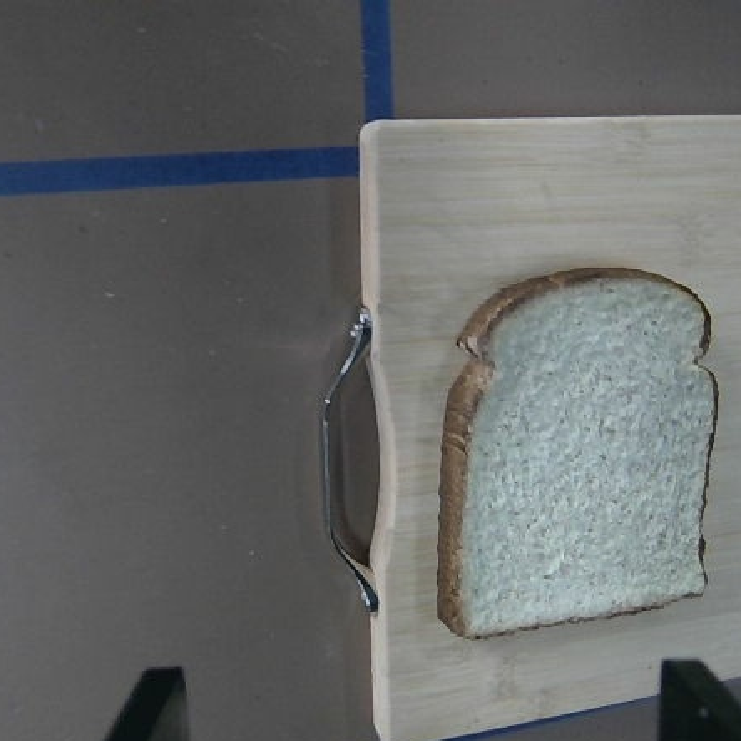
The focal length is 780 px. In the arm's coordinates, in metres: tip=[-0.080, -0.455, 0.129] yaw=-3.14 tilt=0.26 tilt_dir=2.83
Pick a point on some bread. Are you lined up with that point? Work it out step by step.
Bread: at (577, 435)
Spot straight below the gripper: (302, 492)
Offset right in the picture ≈ 0.097 m
Offset up in the picture ≈ 0.019 m
Picture right, in the arm's axes = (cos(yaw), sin(yaw)) = (cos(-3.14), sin(-3.14)) = (-1.000, -0.002)
Picture up, in the arm's axes = (-sin(yaw), cos(yaw)) = (0.002, -1.000)
Move = offset right * picture right + offset up * picture up = 0.097 * (-1.000, -0.002) + 0.019 * (0.002, -1.000) = (-0.097, -0.019) m
Goal = tip + move = (-0.080, -0.455) + (-0.097, -0.019) = (-0.177, -0.474) m
Distance to move = sqrt((-0.097)^2 + (-0.019)^2) = 0.099 m
Lined up (within 0.02 m)? 0.099 >= 0.02, so no
